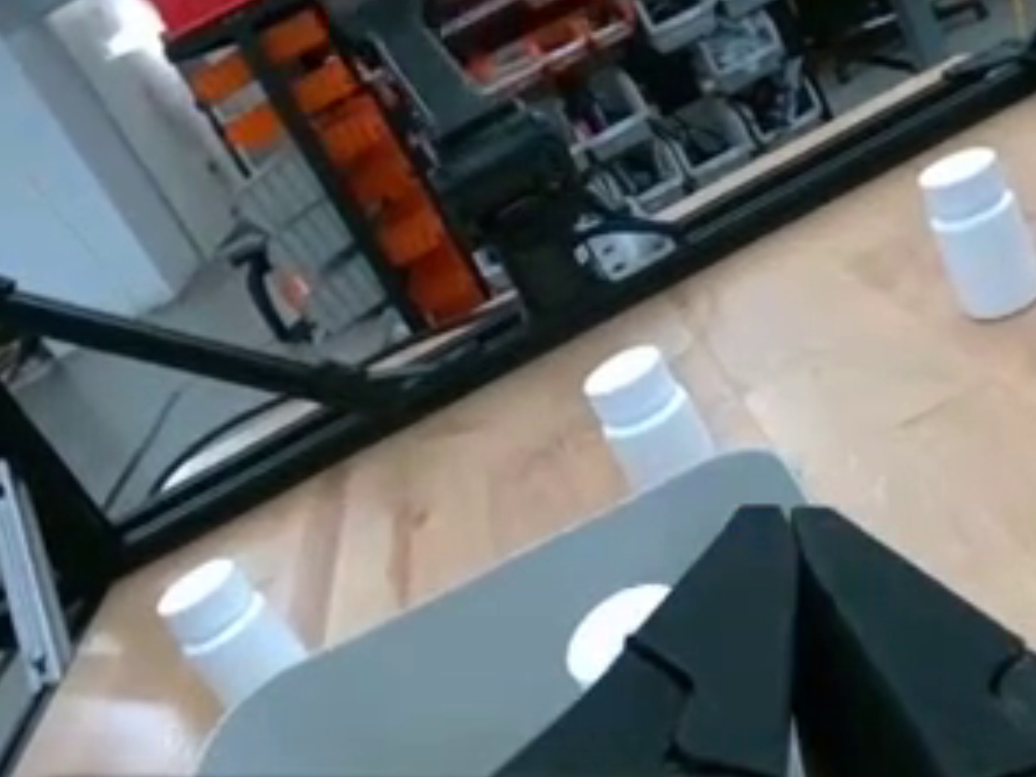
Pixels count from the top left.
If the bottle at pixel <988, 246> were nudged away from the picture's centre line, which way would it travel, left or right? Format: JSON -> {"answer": "right"}
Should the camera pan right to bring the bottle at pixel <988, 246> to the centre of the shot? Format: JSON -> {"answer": "yes"}
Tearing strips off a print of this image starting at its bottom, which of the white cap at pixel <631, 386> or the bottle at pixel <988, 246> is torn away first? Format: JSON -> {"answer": "the white cap"}
